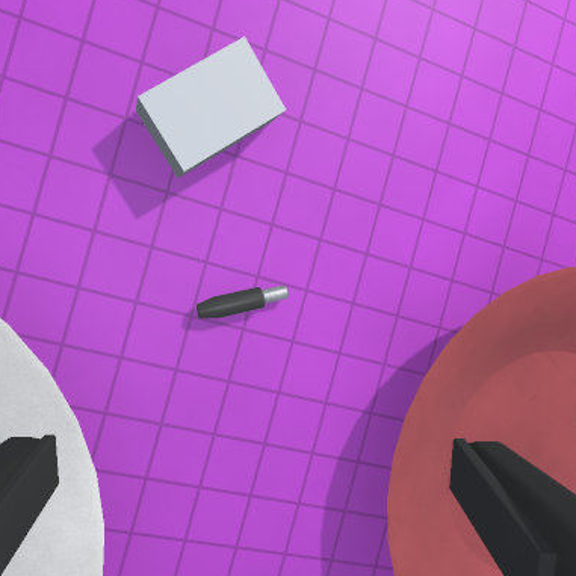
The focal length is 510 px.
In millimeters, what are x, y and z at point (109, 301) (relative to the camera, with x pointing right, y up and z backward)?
(-67, -5, -185)

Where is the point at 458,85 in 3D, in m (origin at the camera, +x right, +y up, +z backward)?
(0.074, 0.088, -0.225)

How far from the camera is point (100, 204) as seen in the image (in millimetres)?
181

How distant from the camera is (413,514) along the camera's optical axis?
0.215 m

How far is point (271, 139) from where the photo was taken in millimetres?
200

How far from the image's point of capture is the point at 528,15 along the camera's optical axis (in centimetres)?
23.4

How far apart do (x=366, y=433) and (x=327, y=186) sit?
10.6cm

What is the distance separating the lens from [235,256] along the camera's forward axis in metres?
0.199

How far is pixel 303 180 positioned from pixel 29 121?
10.4 cm

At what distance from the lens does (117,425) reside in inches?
7.47

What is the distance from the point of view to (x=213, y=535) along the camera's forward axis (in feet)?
0.675

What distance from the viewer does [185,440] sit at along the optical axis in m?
0.199
